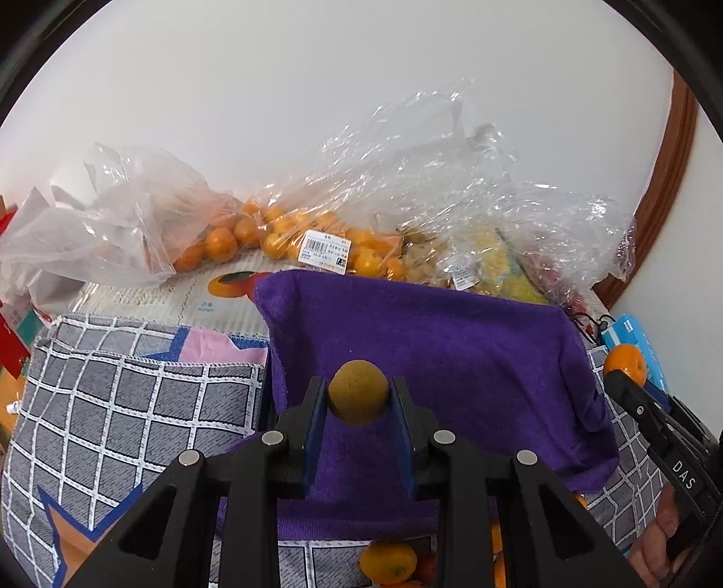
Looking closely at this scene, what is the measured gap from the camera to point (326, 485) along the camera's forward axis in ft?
0.51

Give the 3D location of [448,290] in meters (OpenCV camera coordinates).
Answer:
(0.090, -0.023, 0.265)

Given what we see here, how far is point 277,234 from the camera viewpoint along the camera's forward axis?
0.980 feet

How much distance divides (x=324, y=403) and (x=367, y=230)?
0.23m

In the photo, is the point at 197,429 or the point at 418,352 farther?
the point at 418,352

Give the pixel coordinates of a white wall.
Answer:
(316, 91)

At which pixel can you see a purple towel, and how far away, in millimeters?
(452,344), 260 millimeters

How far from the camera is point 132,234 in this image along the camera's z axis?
15.4cm

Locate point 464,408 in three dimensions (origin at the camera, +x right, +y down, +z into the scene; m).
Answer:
(0.090, 0.080, 0.213)

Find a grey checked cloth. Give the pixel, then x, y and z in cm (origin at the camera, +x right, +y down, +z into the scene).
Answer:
(136, 398), at (-17.6, 6.7, 16.2)

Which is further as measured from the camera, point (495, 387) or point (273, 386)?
point (495, 387)

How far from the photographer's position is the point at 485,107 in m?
0.26

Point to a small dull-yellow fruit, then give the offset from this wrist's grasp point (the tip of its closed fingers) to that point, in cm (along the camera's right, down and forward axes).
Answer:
(358,391), offset (0.1, -0.3, -2.0)

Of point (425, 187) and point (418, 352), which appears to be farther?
point (425, 187)

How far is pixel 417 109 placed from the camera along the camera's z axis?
0.665 ft

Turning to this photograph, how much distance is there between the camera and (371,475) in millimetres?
166

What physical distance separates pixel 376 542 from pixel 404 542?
0.02m

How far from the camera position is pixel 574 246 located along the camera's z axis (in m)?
0.25

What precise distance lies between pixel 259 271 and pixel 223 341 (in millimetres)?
98

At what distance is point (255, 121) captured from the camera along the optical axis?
0.855ft

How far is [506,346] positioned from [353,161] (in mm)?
255
